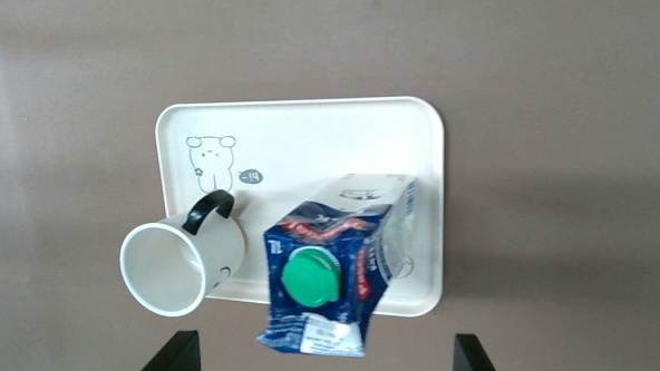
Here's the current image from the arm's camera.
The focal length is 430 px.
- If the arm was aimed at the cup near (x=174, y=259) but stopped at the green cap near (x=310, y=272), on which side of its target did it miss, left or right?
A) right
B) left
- A
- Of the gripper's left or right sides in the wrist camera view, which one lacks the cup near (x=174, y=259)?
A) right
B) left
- A
